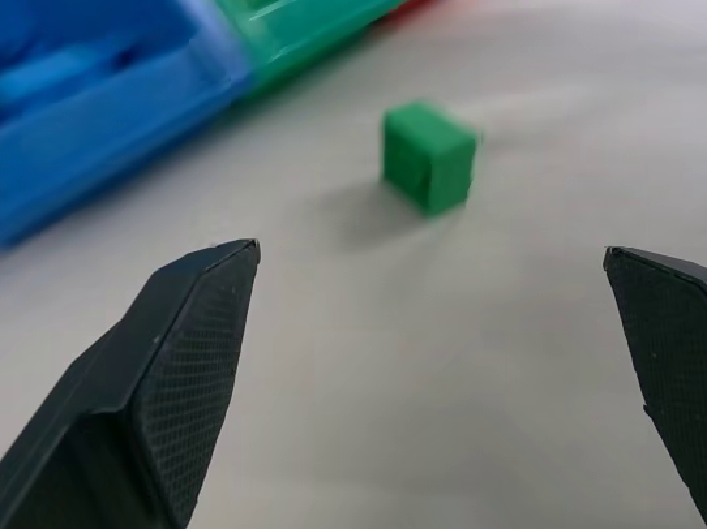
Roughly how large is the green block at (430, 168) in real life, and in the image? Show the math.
True span ≈ 3.9 cm
Edge pixels: (430, 106), (430, 214)
Span in the image = 214 - 106 = 108 px
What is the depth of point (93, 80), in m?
0.174
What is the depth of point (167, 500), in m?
0.062
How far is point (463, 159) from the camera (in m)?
0.174
